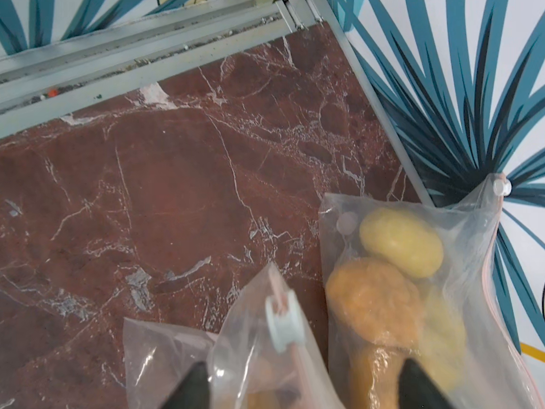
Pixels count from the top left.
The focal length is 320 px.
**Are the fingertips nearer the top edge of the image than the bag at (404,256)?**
No.

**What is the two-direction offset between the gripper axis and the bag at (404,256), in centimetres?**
It's 8.7 cm to the right and 8.2 cm down in the gripper's frame.

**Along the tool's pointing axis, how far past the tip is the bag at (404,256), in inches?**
I'd say 6.3 in.

